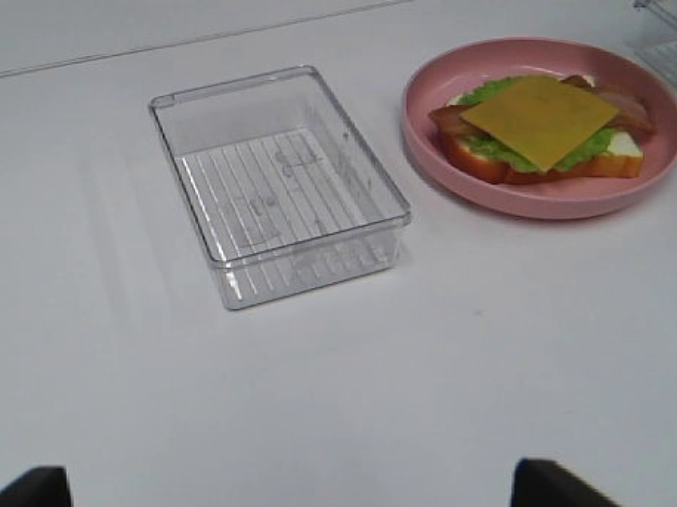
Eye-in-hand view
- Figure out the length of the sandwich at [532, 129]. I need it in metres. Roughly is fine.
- about 0.16 metres
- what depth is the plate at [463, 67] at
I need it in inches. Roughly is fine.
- about 24 inches
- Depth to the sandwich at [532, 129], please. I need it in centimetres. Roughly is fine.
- about 53 centimetres
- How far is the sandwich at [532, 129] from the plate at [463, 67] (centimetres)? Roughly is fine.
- about 12 centimetres
